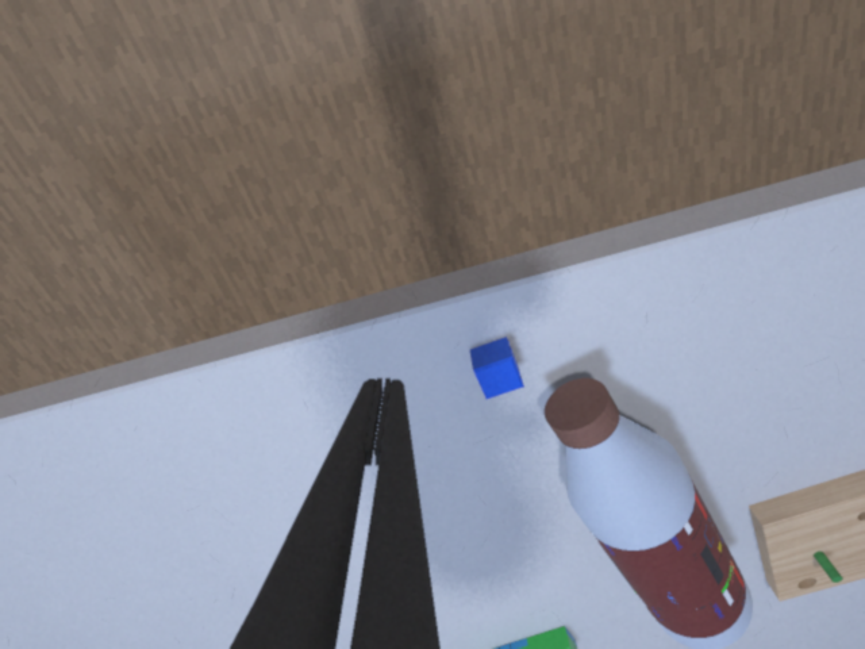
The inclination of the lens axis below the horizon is 59 deg.
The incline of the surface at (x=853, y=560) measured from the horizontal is 0 deg.
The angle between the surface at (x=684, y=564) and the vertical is 77 deg.
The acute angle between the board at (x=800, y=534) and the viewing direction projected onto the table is 67 deg.
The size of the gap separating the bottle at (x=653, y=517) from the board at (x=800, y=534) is 2 centimetres.
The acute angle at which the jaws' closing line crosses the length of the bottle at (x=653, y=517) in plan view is 57 deg.
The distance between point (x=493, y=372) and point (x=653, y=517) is 9 centimetres.
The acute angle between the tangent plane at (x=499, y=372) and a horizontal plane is 1 deg.
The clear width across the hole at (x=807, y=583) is 1 centimetre.
